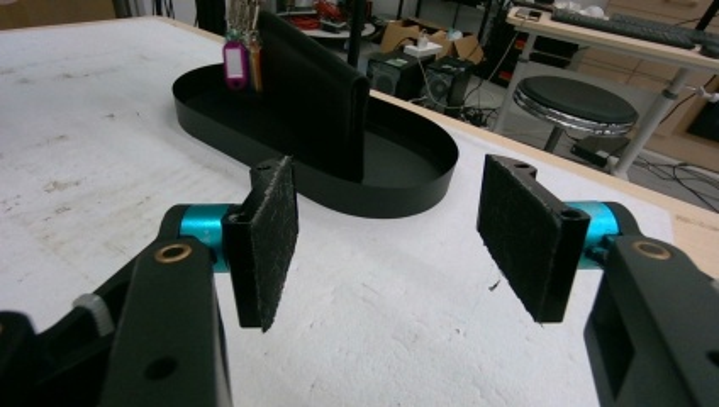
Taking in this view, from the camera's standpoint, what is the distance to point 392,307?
8.57 inches

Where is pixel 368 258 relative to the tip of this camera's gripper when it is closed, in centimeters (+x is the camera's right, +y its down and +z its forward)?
(-0.2, 3.1, 13.5)

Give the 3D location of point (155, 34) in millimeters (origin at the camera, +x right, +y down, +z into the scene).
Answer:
(-320, -263, 573)

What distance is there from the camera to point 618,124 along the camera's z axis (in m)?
0.908

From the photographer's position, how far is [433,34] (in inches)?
97.05

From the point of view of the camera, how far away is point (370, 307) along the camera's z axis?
216 mm

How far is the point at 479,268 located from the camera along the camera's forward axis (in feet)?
0.830

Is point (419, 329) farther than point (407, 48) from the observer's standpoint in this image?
No

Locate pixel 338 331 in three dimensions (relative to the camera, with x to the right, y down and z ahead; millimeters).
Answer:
(-11, 70, 201)

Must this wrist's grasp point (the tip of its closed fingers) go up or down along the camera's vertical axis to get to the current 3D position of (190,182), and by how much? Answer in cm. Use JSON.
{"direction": "up", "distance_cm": 2.3}

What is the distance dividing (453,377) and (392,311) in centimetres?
4.8

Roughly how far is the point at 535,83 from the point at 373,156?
0.884 metres

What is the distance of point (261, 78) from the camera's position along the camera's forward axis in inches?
15.56

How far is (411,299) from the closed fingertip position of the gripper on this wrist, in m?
0.126

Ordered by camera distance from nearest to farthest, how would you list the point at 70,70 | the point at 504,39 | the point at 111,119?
the point at 111,119 < the point at 70,70 < the point at 504,39

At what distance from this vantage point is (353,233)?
26.6cm

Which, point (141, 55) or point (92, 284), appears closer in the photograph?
point (92, 284)

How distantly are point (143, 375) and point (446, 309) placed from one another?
0.196 metres

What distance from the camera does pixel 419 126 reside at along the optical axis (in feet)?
1.238

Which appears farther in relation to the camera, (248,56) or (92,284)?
(248,56)

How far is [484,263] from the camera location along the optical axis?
258mm

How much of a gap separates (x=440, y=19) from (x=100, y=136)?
10.725ft

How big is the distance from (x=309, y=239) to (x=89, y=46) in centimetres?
47.3

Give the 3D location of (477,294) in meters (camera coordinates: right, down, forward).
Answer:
(0.075, 0.058, 0.234)

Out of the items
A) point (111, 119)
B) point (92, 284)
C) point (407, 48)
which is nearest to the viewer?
point (92, 284)

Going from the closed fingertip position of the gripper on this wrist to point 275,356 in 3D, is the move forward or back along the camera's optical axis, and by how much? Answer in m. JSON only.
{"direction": "forward", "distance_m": 0.072}

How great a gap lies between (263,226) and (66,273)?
0.630ft
